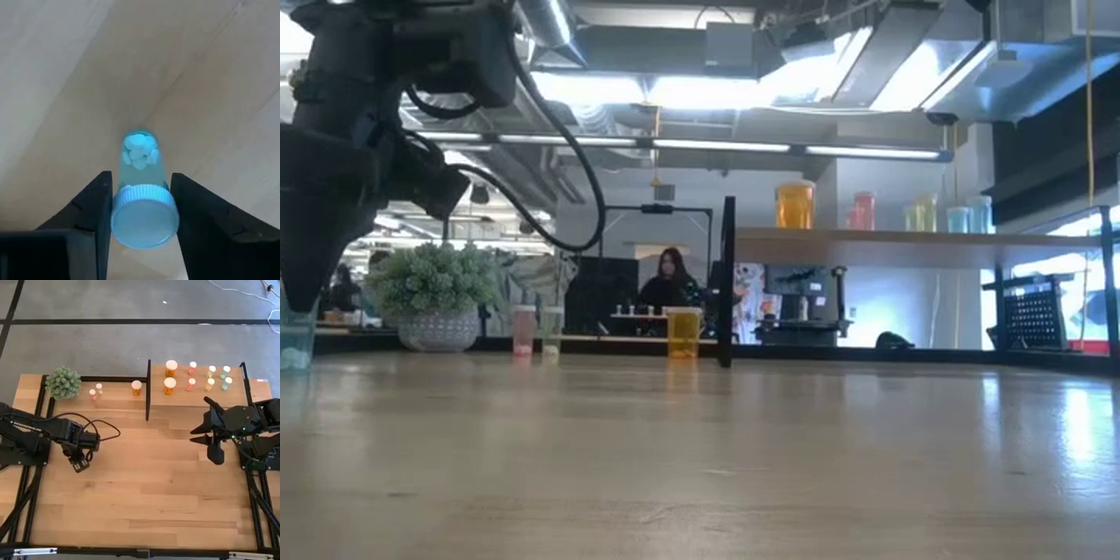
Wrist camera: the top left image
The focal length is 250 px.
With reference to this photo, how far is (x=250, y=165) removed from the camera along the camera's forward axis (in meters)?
0.157

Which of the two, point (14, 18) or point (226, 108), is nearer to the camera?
point (14, 18)

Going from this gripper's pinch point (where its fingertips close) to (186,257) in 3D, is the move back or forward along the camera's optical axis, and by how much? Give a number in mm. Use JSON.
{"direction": "back", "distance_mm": 22}

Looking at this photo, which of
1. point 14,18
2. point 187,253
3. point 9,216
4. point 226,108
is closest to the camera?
point 187,253

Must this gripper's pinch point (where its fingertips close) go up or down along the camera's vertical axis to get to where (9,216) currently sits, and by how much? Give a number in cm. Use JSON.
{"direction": "down", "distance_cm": 3.2}

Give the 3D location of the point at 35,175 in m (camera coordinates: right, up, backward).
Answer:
(-0.065, -0.022, -0.153)

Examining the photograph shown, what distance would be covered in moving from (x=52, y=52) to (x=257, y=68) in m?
0.104

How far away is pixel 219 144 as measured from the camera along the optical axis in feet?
0.491

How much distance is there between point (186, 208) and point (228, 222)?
0.066ft

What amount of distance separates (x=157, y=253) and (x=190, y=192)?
0.400 feet

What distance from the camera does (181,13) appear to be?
0.119 m

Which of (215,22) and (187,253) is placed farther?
(215,22)

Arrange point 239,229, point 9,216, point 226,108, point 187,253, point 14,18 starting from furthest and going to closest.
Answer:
point 9,216 > point 226,108 > point 14,18 > point 187,253 > point 239,229

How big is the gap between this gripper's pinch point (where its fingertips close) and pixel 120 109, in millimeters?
48

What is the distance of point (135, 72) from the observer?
5.08 inches

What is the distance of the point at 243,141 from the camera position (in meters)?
0.150

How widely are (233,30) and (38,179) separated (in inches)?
5.37

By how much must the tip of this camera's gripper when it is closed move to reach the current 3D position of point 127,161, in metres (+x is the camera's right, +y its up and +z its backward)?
(-0.008, 0.009, -0.014)

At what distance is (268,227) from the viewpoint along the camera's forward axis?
0.064 metres

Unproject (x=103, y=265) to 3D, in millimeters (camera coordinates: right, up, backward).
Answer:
(-11, -37, -74)

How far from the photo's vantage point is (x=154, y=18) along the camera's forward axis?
11.9 centimetres

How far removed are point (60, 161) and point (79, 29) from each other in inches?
2.98

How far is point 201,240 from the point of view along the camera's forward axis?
0.074 m

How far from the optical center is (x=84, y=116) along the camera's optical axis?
138 mm

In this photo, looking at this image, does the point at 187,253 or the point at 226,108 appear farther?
the point at 226,108

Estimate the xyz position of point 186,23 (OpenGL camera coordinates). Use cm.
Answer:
(2.2, 5.5, -12.1)

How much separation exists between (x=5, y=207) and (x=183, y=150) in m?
0.123
